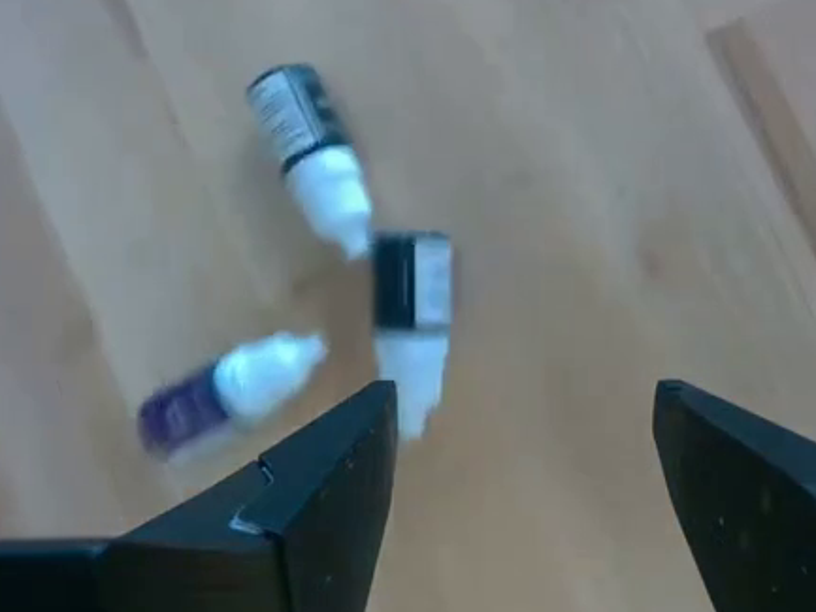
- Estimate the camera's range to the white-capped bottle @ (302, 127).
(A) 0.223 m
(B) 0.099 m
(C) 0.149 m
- (C) 0.149 m
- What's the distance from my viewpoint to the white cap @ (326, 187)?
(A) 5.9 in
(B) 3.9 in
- (A) 5.9 in
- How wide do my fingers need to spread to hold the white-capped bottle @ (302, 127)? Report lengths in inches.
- 0.7 in
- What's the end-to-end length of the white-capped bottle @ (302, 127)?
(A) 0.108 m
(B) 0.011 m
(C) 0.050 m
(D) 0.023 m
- (C) 0.050 m
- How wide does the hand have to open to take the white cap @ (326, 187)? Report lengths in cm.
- 1.6 cm
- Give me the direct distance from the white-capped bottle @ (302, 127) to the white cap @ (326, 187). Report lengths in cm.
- 1.6 cm
